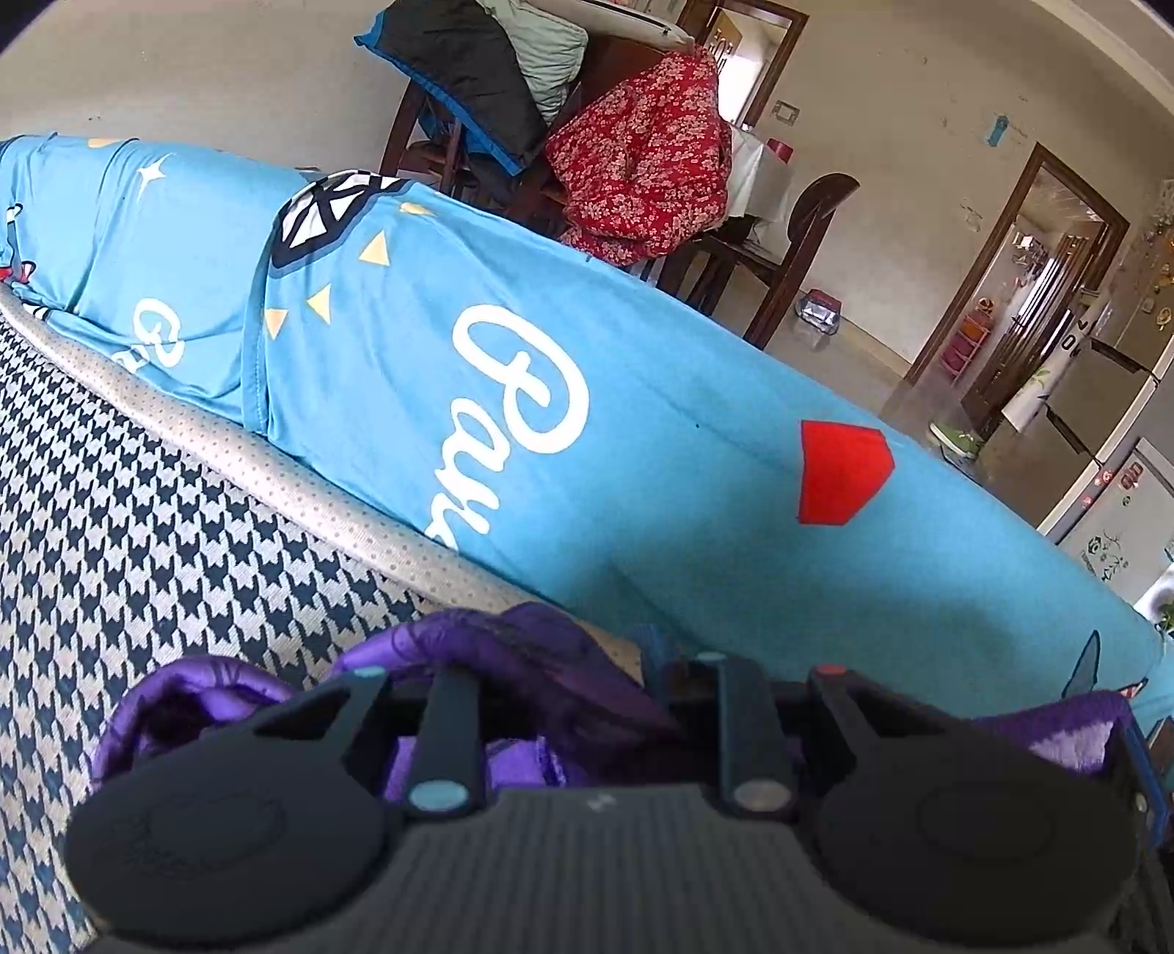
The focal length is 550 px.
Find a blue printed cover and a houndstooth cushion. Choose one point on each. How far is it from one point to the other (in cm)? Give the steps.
Blue printed cover: pixel (624, 441), depth ≈ 27.7 cm
Houndstooth cushion: pixel (147, 544), depth ≈ 23.3 cm
Difference in the image plane ≈ 27.7 cm
Depth difference = 27.7 - 23.3 = 4.4 cm
Straight-line distance = √(difference in the image plane² + depth difference²) = √(27.7² + 4.4²) = 28.0 cm
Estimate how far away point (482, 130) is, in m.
1.005
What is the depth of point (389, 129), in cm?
120.8
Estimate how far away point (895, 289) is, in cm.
304.0
